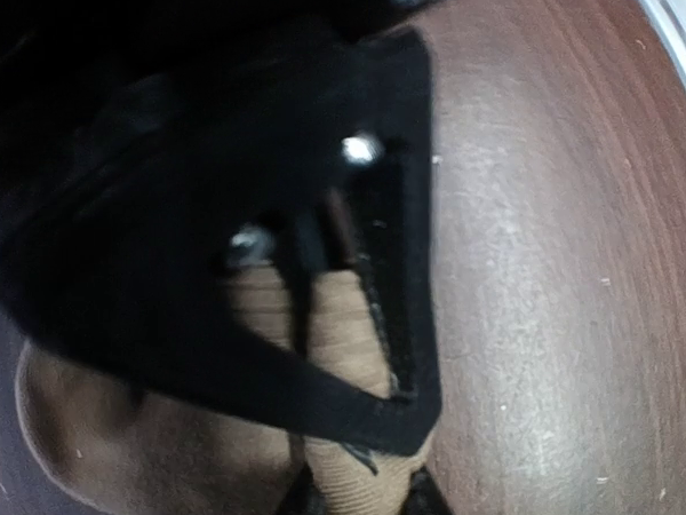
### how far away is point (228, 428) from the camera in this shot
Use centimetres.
9.5 centimeters

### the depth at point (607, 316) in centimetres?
9.6 centimeters

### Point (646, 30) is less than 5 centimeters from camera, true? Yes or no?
No

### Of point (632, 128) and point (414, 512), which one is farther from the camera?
Point (632, 128)

